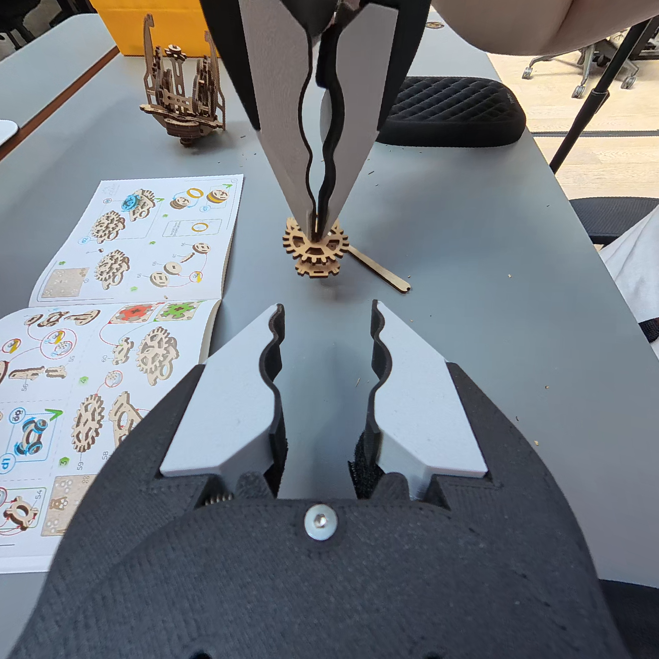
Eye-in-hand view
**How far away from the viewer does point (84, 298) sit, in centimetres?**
20.6 centimetres

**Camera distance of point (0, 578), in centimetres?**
12.9 centimetres

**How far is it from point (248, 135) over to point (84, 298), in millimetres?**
245 millimetres

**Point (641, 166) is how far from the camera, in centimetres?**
143.3 centimetres

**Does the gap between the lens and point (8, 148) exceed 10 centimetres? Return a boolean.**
true

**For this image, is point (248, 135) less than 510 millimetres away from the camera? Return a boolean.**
true

